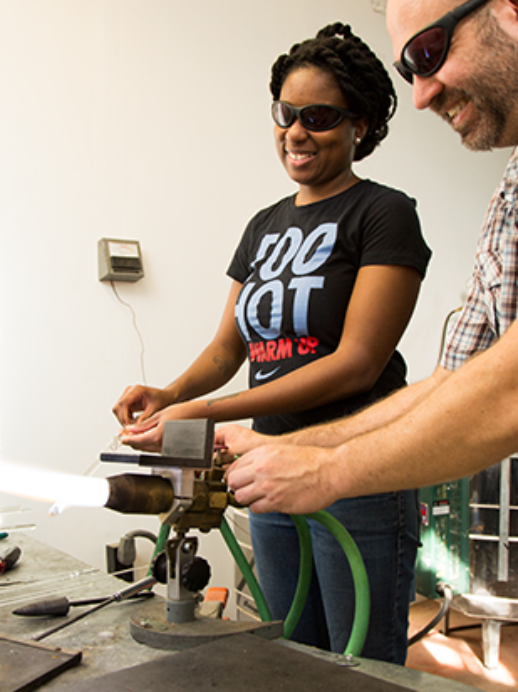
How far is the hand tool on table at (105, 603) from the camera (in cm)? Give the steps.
Opposite edges: (34, 641), (155, 579)
Physical size ≈ 22.6 cm
Size in the image = √((155 - 34)² + (641 - 579)²) = 136 px
Focal length ≈ 640 px
Depth = focal length · physical size / size in the image = 640 · 22.6 / 136 = 106.4 cm
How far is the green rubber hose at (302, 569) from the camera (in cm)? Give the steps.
Opposite edges: (299, 515), (289, 638)
Physical size ≈ 23.0 cm
Size in the image = √((299 - 289)² + (638 - 515)²) = 123 px
Depth = focal length · physical size / size in the image = 640 · 23.0 / 123 = 119.7 cm
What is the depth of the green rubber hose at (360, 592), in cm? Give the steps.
Opposite edges: (321, 510), (360, 655)
Physical size ≈ 22.4 cm
Size in the image = √((360 - 321)² + (655 - 510)²) = 150 px
Depth = focal length · physical size / size in the image = 640 · 22.4 / 150 = 95.6 cm
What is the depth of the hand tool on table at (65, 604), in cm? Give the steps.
Opposite edges: (21, 606), (153, 596)
Physical size ≈ 20.9 cm
Size in the image = √((153 - 21)² + (606 - 596)²) = 132 px
Depth = focal length · physical size / size in the image = 640 · 20.9 / 132 = 101.3 cm
